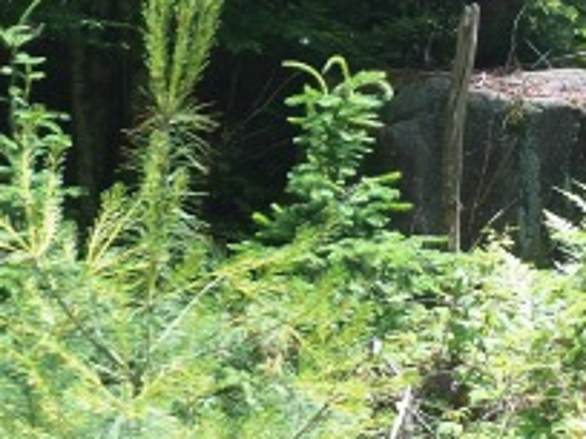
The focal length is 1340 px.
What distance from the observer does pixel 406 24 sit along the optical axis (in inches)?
420

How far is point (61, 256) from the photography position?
2586 millimetres

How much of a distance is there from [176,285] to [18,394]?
1.22ft

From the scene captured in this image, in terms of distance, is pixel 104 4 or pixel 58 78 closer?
pixel 104 4

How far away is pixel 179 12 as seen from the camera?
2723mm

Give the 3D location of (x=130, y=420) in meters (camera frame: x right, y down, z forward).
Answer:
(-0.28, 0.34, 2.31)

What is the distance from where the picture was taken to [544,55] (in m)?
11.2

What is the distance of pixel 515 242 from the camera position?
914cm

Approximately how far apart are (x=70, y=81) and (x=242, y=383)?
23.7 feet

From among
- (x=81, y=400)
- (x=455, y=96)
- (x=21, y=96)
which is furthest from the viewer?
(x=455, y=96)

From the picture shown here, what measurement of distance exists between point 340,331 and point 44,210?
689 mm

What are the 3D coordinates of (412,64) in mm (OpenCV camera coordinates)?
(973, -1275, 10988)

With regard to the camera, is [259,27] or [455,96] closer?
[455,96]

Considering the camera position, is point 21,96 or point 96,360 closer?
point 96,360

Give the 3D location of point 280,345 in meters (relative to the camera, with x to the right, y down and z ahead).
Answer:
(-0.03, 0.29, 3.11)

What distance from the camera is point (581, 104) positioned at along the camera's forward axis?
946cm

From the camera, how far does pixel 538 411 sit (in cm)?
523

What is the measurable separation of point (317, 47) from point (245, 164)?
107 cm

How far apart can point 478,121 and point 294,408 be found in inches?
273

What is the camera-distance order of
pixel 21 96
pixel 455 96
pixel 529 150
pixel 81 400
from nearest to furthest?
1. pixel 81 400
2. pixel 21 96
3. pixel 455 96
4. pixel 529 150

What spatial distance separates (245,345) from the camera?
296cm

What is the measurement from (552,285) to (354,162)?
3.33 ft

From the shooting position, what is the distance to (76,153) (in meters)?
9.65
